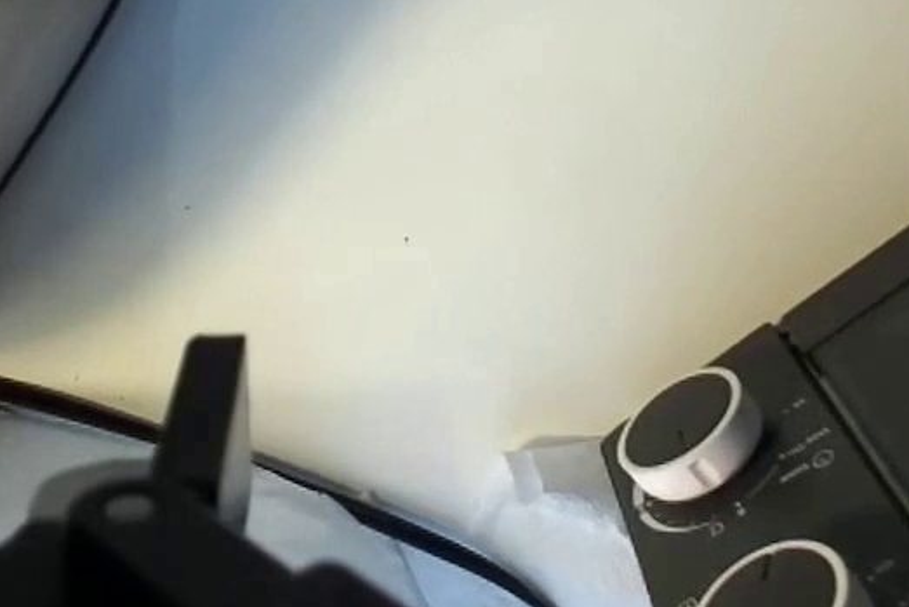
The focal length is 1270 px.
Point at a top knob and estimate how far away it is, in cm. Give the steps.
Location: (690, 435)
Opposite edges: (637, 481), (747, 393)
Apparent size = sqrt((747 - 637)^2 + (481 - 393)^2) = 141 px
Real size: about 3.9 cm
Distance from the camera = focal length * real size / apparent size = 1270 * 3.9 / 141 = 35.1 cm
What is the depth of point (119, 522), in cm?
11.3
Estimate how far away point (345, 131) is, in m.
0.422
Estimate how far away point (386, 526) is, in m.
0.456
